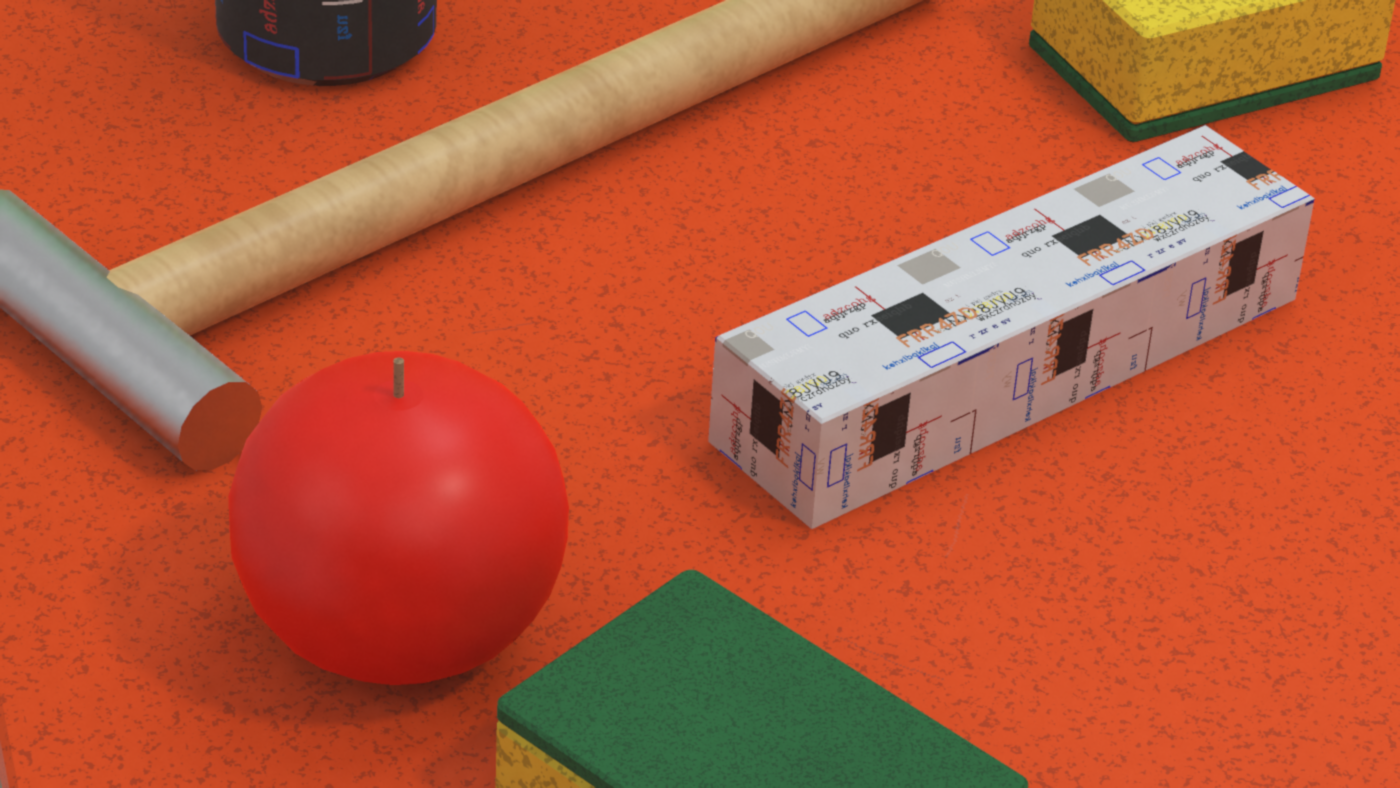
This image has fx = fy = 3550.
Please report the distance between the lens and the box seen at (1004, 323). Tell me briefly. 93.8 cm from the camera.
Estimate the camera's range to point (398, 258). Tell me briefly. Somewhere near 100.9 cm.
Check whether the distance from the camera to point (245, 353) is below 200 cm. Yes
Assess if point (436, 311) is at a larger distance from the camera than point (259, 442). Yes
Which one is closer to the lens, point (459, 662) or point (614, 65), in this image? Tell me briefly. Point (459, 662) is closest.
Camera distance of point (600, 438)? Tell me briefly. I'd estimate 95.0 cm.
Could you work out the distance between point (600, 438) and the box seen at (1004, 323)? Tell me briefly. 11.2 cm or so.
